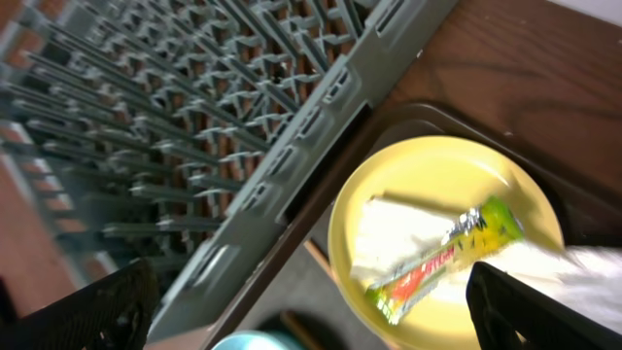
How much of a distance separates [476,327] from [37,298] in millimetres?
620

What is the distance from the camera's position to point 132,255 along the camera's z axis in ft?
1.278

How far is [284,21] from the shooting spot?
14.86 inches

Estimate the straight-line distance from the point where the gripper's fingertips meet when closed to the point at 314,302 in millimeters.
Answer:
243

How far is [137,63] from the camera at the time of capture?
47.1cm

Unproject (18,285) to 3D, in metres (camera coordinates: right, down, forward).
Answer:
(-0.461, 0.178, 0.498)

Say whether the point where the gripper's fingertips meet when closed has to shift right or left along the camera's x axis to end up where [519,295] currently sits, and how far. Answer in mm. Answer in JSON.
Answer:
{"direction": "right", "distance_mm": 50}

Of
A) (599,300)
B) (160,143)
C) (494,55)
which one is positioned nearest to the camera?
(599,300)

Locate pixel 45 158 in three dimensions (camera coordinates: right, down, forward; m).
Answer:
(-0.376, -0.021, 0.446)

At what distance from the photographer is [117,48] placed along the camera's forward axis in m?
0.497

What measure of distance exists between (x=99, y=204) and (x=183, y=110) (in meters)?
0.177

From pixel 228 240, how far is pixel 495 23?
12.85 inches

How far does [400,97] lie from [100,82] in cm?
46.7

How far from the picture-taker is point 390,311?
27.8 cm

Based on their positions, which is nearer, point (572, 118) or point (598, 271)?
point (598, 271)

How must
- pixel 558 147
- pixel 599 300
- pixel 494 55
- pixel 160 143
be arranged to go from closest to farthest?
pixel 599 300, pixel 558 147, pixel 494 55, pixel 160 143

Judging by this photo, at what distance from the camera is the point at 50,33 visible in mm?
486

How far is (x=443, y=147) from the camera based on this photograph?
294mm

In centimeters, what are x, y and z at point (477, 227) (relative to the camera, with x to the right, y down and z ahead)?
(13.1, 4.1, 24.2)

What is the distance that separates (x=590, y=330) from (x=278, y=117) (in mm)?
325

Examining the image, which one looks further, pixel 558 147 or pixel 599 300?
pixel 558 147

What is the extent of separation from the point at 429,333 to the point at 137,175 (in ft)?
1.298

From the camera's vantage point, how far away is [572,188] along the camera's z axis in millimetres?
258

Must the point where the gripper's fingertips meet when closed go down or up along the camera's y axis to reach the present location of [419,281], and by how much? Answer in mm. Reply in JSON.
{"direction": "down", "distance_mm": 56}

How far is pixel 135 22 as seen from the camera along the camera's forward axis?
487mm

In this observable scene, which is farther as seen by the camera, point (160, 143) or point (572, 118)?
point (160, 143)

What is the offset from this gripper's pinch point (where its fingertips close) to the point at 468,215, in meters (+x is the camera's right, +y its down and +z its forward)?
(0.130, -0.001, 0.158)
